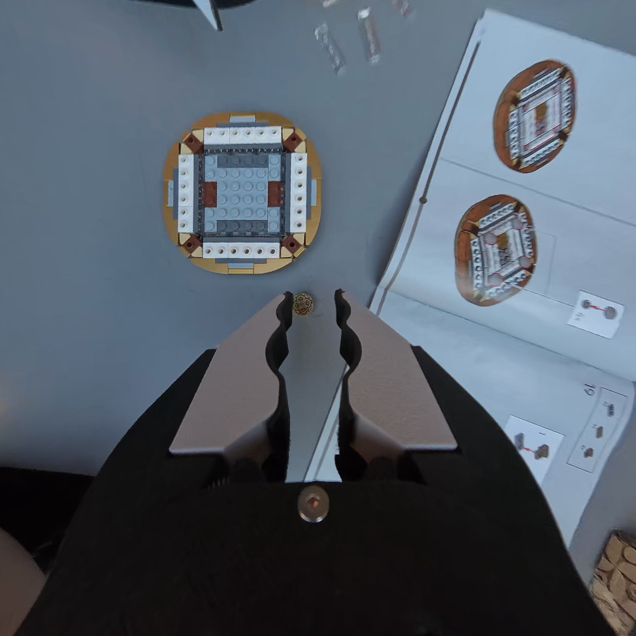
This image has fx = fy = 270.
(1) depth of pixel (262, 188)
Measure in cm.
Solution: Close to 16.4 cm.
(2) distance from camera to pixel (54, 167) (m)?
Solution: 0.188 m, roughly.
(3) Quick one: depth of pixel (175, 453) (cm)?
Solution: Roughly 6.3 cm.
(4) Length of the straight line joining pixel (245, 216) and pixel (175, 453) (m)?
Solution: Best guess: 0.140 m.
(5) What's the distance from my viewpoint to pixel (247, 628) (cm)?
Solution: 3.7 cm or so.
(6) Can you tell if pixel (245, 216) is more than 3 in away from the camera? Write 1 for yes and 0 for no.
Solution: 1
